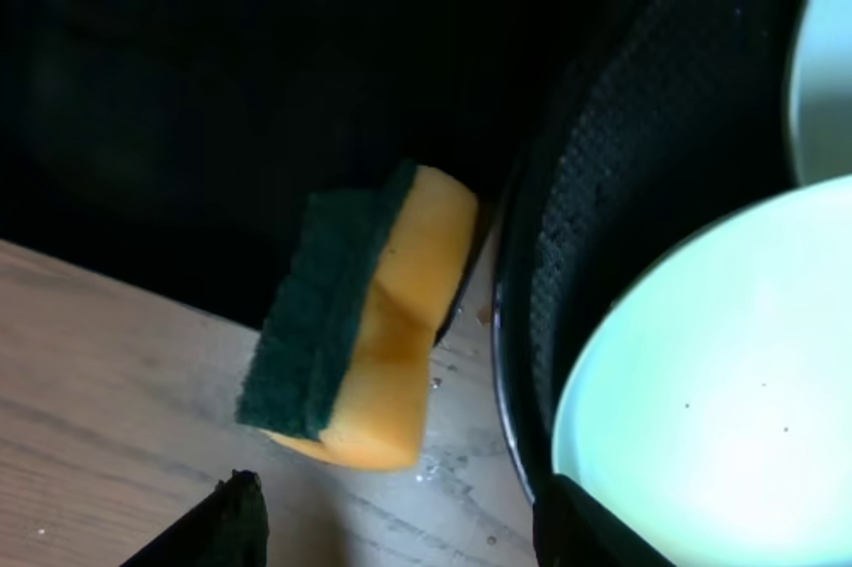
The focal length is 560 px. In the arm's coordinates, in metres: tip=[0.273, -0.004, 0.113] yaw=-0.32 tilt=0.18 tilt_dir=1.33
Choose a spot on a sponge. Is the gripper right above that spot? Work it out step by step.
Sponge: pixel (337, 383)
Spot straight below the gripper: (399, 378)
Gap right in the picture: about -0.017 m
Gap up in the picture: about 0.000 m
Picture right, in the arm's axes = (cos(yaw), sin(yaw)) = (cos(-0.32), sin(-0.32)) = (0.949, -0.315)
Picture up, in the arm's axes = (-sin(yaw), cos(yaw)) = (0.315, 0.949)
Move = gap right * picture right + gap up * picture up = -0.017 * (0.949, -0.315) + 0.000 * (0.315, 0.949) = (-0.016, 0.005) m
Goal = tip + move = (0.273, -0.004) + (-0.016, 0.005) = (0.257, 0.001) m
Distance to move = sqrt((-0.016)^2 + 0.005^2) = 0.017 m
Lined up (within 0.02 m)? 0.017 < 0.02, so yes
